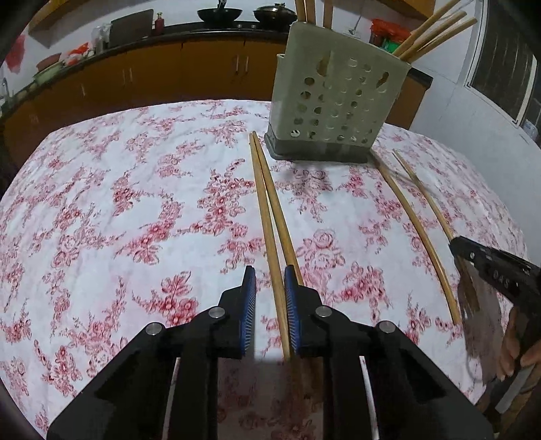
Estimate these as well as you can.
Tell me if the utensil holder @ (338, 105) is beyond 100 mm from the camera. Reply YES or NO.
YES
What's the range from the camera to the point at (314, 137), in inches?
About 8.2 in
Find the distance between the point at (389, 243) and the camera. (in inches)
About 6.6 in
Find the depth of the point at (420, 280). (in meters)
About 0.145 m
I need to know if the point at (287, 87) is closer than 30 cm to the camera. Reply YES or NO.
YES
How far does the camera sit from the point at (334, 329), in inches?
About 2.5 in
